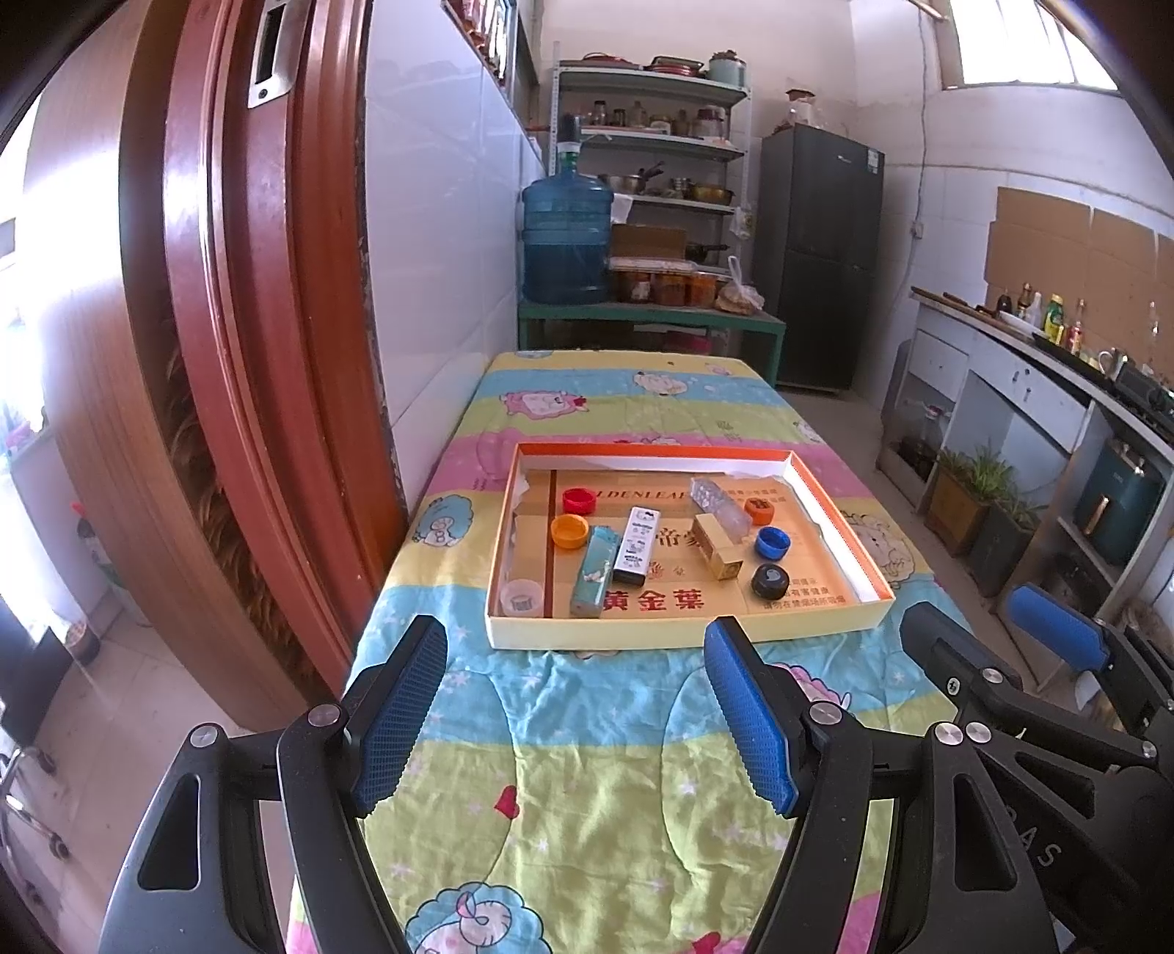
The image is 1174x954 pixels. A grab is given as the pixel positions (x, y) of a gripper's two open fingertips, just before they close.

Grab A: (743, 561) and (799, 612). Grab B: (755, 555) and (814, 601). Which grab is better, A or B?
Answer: A

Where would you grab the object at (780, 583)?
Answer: [[748, 564], [792, 611]]

